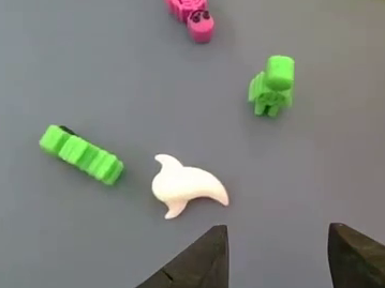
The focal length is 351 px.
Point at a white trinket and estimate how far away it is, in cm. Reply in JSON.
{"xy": [185, 188], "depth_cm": 14.2}
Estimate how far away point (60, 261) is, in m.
0.139
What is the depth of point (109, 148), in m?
0.151
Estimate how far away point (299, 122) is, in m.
0.165
